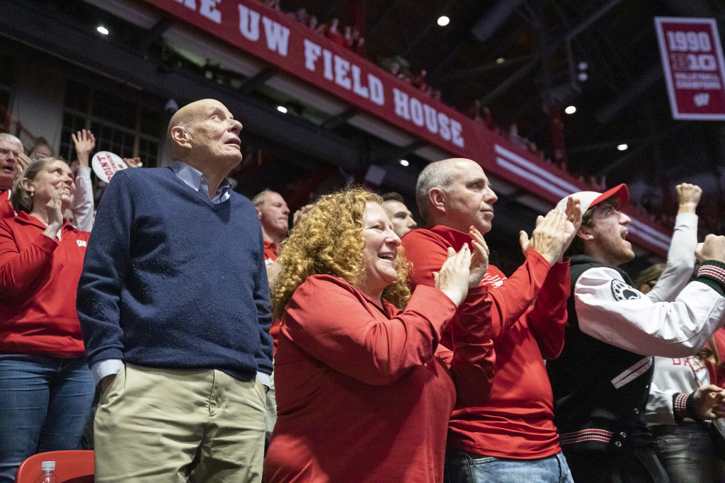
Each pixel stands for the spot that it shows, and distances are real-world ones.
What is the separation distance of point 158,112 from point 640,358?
530 centimetres

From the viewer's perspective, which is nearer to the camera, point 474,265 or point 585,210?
point 474,265

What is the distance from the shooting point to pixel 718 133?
526 inches

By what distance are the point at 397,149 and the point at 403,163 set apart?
1.64 ft

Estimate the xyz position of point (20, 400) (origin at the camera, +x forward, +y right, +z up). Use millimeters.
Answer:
(1992, -1095, -509)

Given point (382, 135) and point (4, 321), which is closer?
point (4, 321)

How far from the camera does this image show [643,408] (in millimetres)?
1941

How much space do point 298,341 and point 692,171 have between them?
1524 centimetres

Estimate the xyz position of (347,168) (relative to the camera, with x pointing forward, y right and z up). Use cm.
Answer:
(675, -16, 79)

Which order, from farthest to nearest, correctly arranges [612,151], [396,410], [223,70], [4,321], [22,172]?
[612,151] → [223,70] → [22,172] → [4,321] → [396,410]

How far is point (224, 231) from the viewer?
5.61ft

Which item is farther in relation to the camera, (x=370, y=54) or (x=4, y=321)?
(x=370, y=54)

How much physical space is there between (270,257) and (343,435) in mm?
2088

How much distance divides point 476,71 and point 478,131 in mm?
4549

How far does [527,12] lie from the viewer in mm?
11523

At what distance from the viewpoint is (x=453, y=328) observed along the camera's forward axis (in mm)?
1518

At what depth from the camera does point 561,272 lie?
5.97ft

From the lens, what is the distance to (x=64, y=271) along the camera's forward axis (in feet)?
7.39

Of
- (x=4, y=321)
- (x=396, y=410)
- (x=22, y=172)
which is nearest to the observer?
(x=396, y=410)

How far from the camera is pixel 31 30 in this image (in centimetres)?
418

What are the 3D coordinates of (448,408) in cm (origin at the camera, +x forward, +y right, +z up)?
(141, 20, -38)

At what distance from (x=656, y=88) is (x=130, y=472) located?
14.8 m

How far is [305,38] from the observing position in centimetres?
529
